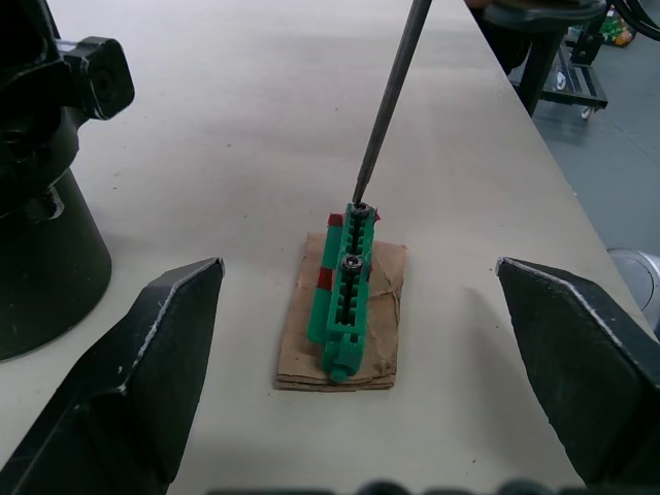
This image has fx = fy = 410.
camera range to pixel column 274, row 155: 17.1 centimetres
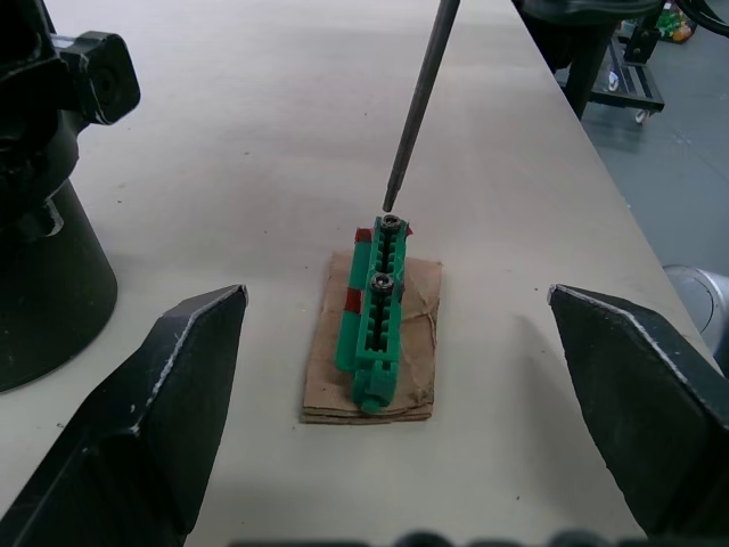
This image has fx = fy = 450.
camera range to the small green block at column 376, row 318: 10.0 centimetres
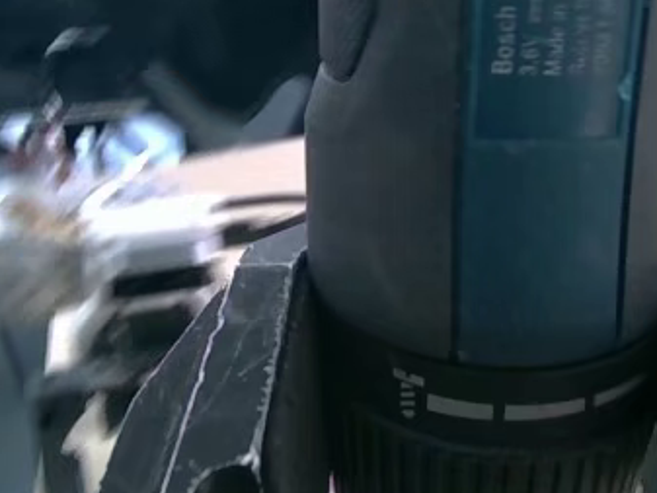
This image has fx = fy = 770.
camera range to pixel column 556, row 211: 6.2 centimetres
